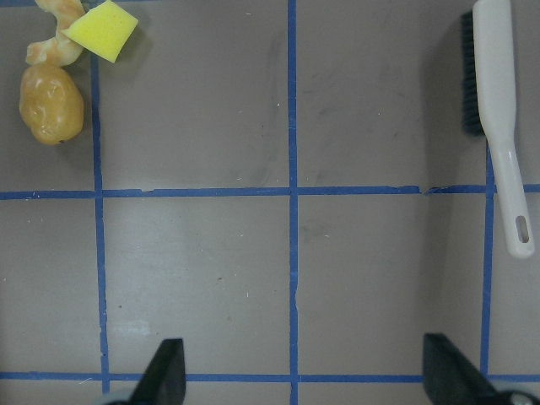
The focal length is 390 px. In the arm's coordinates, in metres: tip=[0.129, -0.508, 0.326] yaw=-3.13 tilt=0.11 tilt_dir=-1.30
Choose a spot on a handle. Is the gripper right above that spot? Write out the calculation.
Handle: at (516, 221)
Spot straight below the gripper: (291, 250)
Error right in the image ≈ 0.232 m
Error up in the image ≈ 0.035 m
Image right, in the arm's axes = (cos(yaw), sin(yaw)) = (cos(-3.13), sin(-3.13)) = (-1.000, -0.012)
Image up, in the arm's axes = (-sin(yaw), cos(yaw)) = (0.012, -1.000)
Move = error right × image right + error up × image up = 0.232 × (-1.000, -0.012) + 0.035 × (0.012, -1.000) = (-0.232, -0.038) m
New position = tip + move = (0.129, -0.508) + (-0.232, -0.038) = (-0.103, -0.546) m
Length of the move = √((-0.232)² + (-0.038)²) = 0.235 m
Lined up (within 0.02 m)? 0.235 ≥ 0.02, so no
